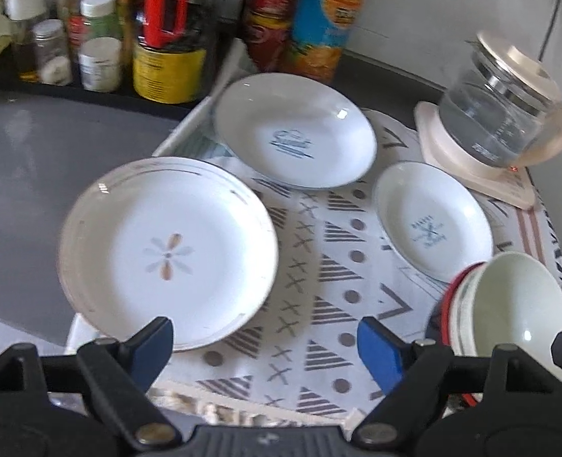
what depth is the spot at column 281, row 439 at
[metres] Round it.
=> 0.06 metres
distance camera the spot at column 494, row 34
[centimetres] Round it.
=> 43 centimetres
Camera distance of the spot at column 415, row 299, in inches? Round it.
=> 16 inches
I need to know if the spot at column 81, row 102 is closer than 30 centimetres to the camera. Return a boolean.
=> False
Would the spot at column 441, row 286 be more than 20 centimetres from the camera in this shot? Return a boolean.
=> True
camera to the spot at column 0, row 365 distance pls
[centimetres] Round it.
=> 7 centimetres
